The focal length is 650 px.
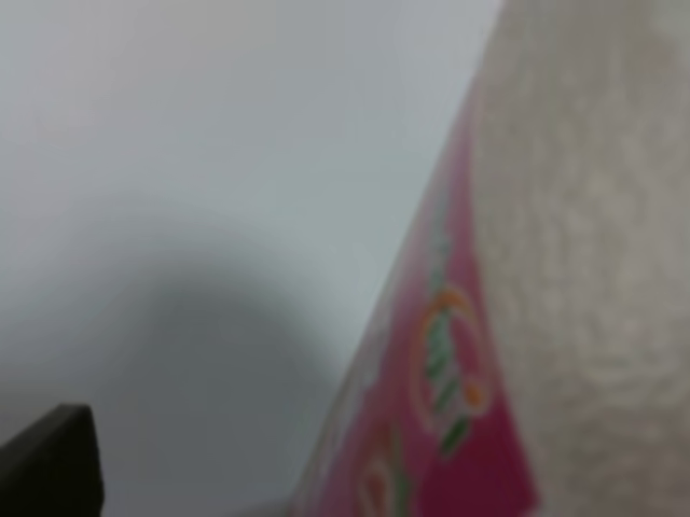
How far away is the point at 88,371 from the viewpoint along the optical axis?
0.435ft

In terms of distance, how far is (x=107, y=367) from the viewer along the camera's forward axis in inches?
5.27

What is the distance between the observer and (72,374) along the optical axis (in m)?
0.13

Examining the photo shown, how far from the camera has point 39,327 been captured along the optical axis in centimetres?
13.6

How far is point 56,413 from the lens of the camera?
0.10 meters

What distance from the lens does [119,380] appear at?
0.13 metres

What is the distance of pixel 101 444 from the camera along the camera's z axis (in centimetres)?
10.6

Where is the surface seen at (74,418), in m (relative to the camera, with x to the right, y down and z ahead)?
(-0.040, 0.023, 0.097)

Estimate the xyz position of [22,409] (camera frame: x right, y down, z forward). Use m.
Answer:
(-0.061, 0.028, 0.125)

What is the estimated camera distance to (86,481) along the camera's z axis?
0.10 m

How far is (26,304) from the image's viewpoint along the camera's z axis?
0.14 meters
